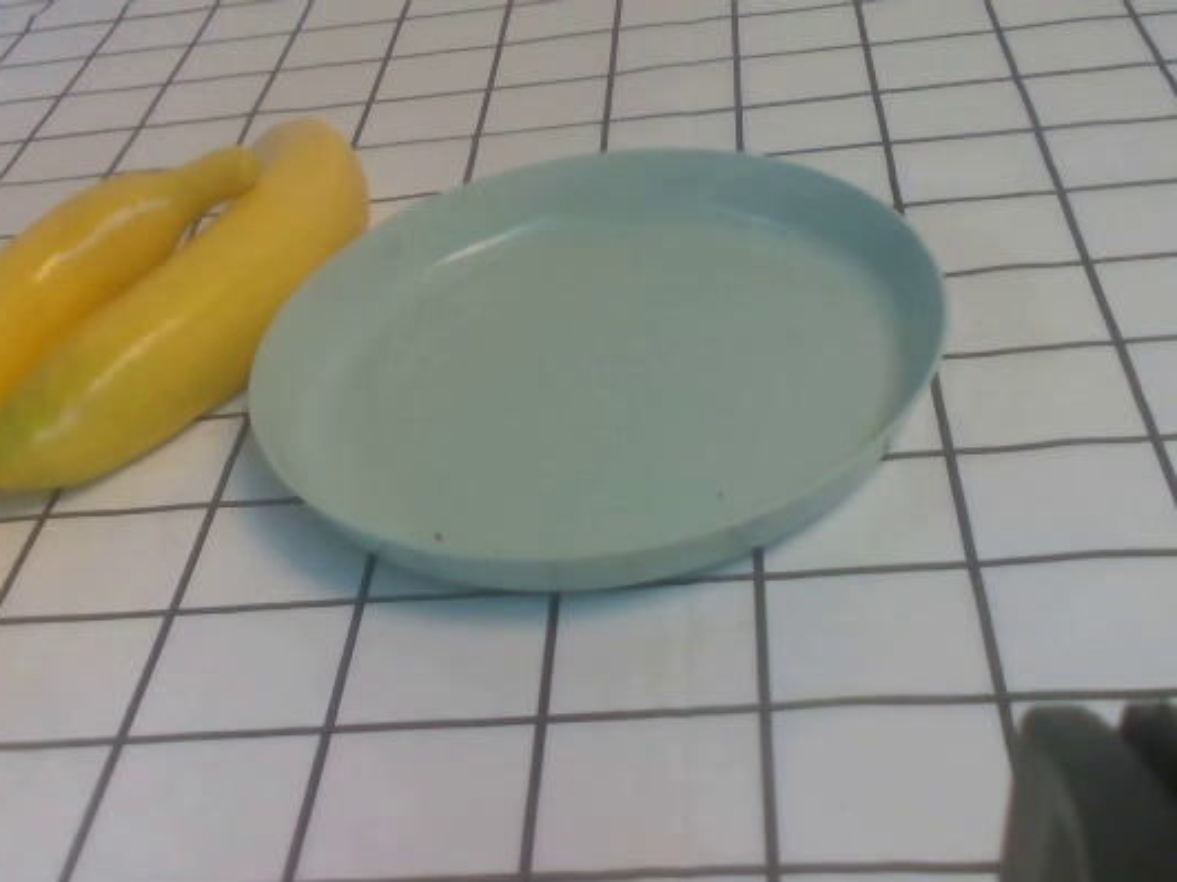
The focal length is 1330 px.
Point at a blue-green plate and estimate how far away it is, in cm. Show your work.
Position in the image: (610, 357)
Opposite edges: (253, 421), (944, 322)
Span in the image = sqrt((944 - 253)^2 + (421 - 322)^2) = 698 px
Physical span: about 18.3 cm
Depth = focal length * physical span / span in the image = 1330 * 18.3 / 698 = 34.9 cm
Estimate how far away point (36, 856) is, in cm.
28.0
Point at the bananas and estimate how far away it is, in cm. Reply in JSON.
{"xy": [169, 300], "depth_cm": 37.3}
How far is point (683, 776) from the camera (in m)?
0.274
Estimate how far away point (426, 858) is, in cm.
26.8
